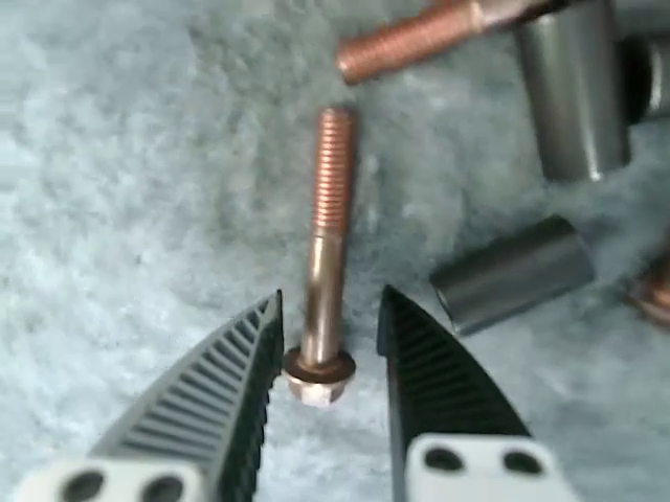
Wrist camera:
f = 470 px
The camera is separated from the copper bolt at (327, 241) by 12.0 centimeters.
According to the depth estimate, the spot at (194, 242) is 12.8 centimeters from the camera.
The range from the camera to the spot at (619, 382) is 13.9 centimeters.
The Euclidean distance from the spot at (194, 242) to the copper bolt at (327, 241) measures 3.7 centimeters.
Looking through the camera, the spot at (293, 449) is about 15.3 centimeters away.
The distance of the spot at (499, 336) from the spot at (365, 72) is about 8.2 centimeters.
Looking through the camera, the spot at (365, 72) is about 10.4 centimeters away.
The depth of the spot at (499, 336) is 13.5 centimeters.
